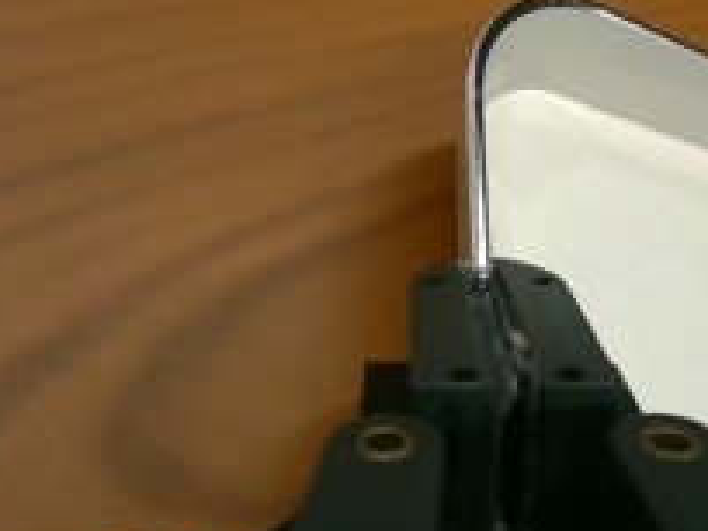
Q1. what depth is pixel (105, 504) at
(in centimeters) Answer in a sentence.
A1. In this image, the depth of pixel (105, 504) is roughly 10.9 centimeters.

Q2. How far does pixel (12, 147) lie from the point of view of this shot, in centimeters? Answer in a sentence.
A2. In camera coordinates, pixel (12, 147) has a depth of 12.6 centimeters.

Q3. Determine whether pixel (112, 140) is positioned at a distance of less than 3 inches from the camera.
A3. no

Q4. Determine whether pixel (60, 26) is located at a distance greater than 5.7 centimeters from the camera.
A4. yes

